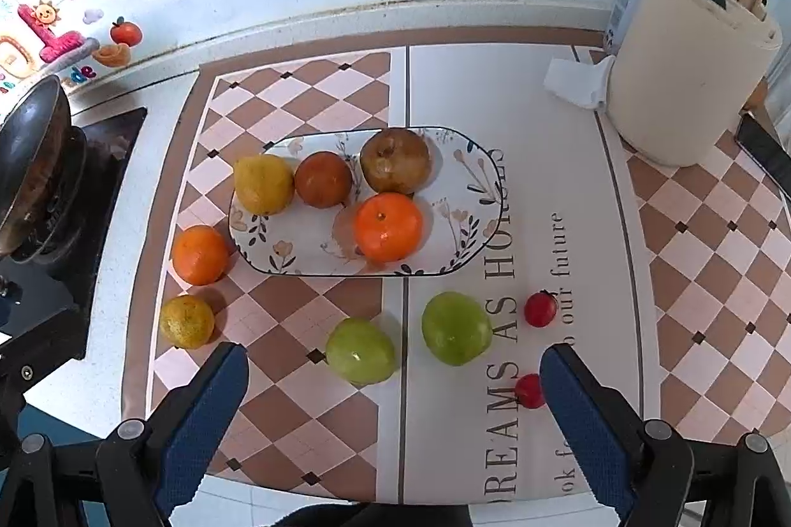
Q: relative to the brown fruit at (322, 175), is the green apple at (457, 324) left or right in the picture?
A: right
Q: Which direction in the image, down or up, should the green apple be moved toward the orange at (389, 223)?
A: up
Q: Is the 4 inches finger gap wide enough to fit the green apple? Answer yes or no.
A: yes
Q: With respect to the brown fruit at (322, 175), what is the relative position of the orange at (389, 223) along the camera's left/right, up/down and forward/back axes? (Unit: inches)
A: right: 2.4 inches, down: 1.8 inches and back: 0.9 inches
